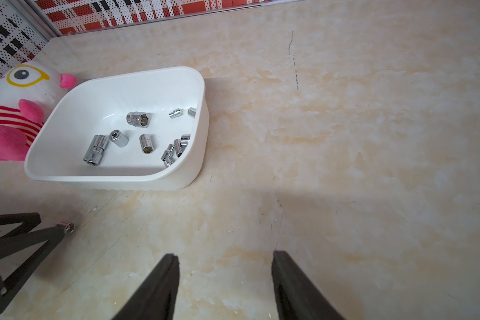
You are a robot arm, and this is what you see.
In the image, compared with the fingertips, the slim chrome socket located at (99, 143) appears higher.
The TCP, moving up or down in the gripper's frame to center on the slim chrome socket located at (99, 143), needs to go 2.5 cm down.
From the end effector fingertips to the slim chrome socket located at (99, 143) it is 31.0 cm.
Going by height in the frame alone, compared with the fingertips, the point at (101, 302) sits lower.
